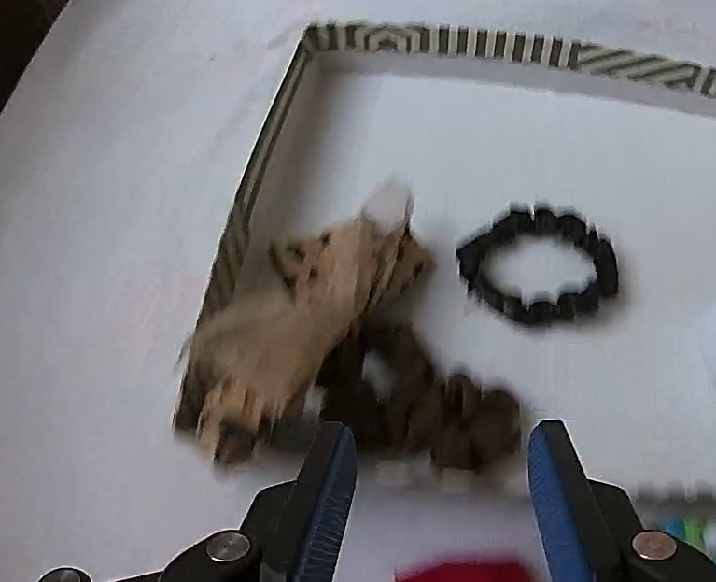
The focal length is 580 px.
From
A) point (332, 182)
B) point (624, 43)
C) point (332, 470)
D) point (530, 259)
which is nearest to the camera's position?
point (332, 470)

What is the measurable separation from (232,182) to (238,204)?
5.6 cm

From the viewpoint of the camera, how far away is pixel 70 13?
37.2 centimetres

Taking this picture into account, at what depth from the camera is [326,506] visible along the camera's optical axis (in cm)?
9.4

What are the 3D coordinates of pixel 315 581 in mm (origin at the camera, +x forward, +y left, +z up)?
(83, 8, -46)

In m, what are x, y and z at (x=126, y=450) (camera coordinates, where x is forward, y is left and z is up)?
(0.221, 0.098, -0.066)

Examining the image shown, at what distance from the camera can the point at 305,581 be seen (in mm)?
78

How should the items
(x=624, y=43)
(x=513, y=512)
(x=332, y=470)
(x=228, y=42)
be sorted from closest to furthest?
(x=332, y=470), (x=513, y=512), (x=624, y=43), (x=228, y=42)

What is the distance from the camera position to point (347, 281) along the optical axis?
0.210 meters

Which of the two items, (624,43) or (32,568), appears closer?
(32,568)

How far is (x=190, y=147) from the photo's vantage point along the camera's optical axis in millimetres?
298

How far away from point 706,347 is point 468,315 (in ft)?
0.344

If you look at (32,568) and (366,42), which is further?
(366,42)

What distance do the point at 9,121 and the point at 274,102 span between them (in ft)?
0.692

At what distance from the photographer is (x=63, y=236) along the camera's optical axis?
277mm

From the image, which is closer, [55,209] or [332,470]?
[332,470]

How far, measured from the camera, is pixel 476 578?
17.5cm

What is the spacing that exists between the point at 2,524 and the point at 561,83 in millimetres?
360

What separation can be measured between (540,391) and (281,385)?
0.353 ft

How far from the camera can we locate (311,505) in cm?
9.2

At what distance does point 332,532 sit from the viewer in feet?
0.319

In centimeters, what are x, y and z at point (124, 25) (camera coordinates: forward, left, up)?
(35.1, 17.0, 18.3)

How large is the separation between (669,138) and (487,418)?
196 mm
